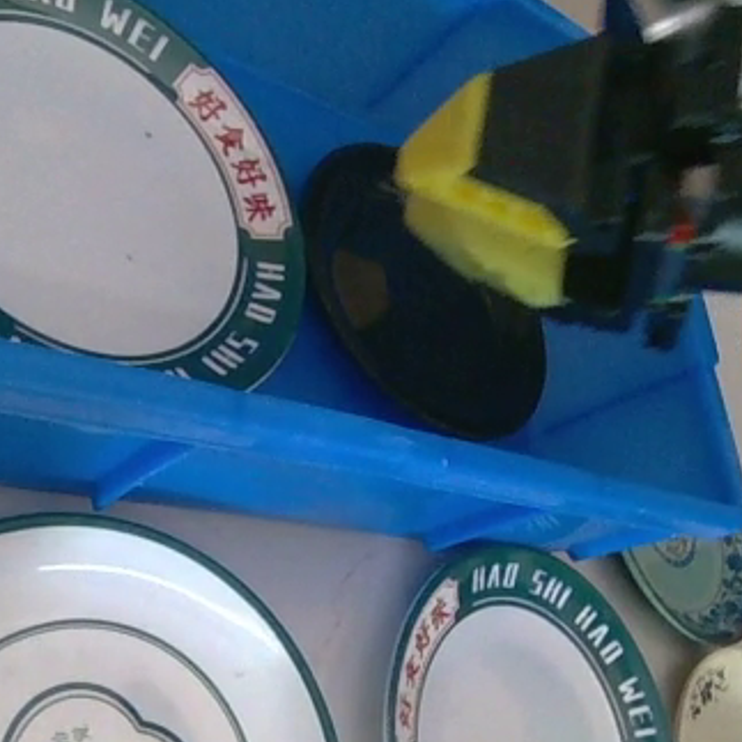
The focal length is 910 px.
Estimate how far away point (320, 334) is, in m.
0.382
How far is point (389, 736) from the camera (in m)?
0.321
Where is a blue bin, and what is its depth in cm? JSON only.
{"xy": [345, 31], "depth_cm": 39.5}
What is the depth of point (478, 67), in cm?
42.2
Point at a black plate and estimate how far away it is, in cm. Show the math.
Pixel: (451, 350)
Opposite edges: (312, 184), (523, 424)
Span in the image = √((523 - 312)² + (424 - 184)²) = 320 px
True span ≈ 14.5 cm
Depth = focal length × true span / span in the image = 910 × 14.5 / 320 = 41.2 cm
